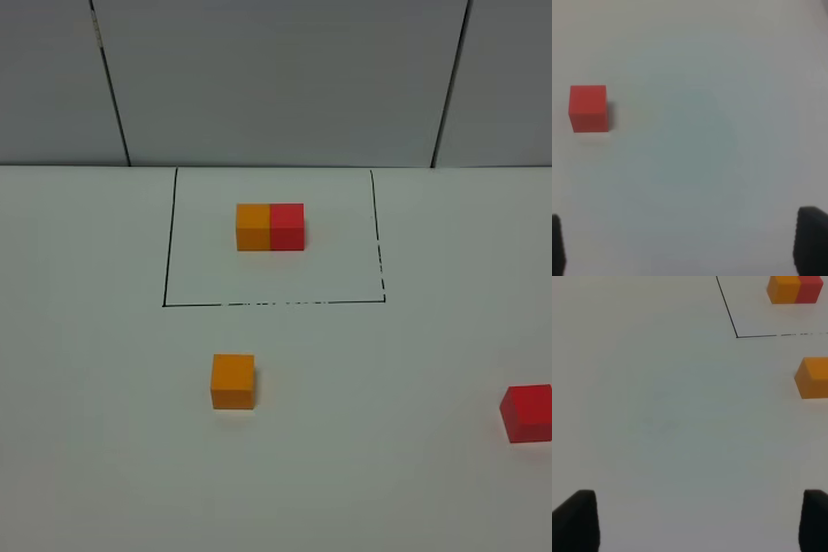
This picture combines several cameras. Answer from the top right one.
Question: Within 2 in, is the end effector aimed at the loose red cube at column 587, row 109? Answer yes or no.
Answer: no

Question: Camera-to-loose red cube at column 587, row 109 range? Answer in inches.
Answer: 15.2 in

